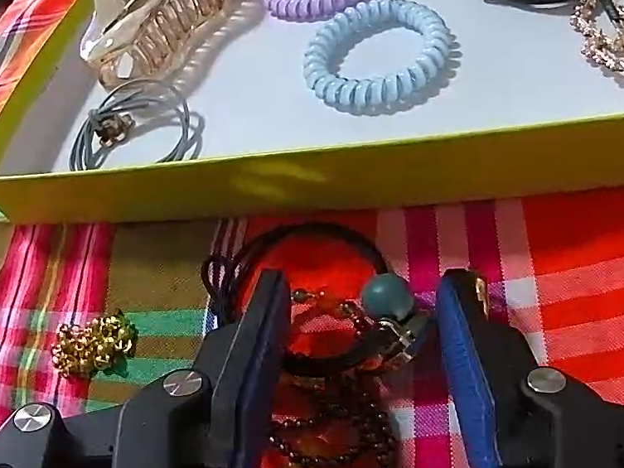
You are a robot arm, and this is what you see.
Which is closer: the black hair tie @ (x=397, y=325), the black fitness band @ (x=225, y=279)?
the black hair tie

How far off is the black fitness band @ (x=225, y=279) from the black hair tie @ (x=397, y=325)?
5.4 cm

